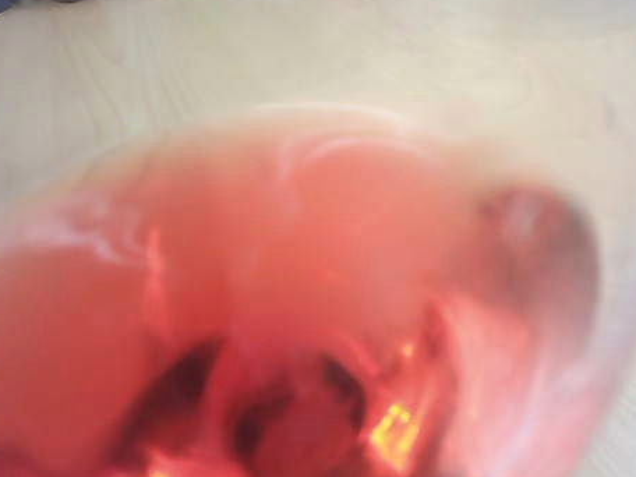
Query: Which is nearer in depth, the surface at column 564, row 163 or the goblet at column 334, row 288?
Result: Should be the goblet at column 334, row 288.
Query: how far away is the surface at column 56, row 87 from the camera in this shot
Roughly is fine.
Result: That's 515 mm.
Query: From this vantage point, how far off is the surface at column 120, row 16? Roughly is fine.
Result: It's about 656 mm away.
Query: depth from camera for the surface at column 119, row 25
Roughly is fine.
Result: The depth is 627 mm.
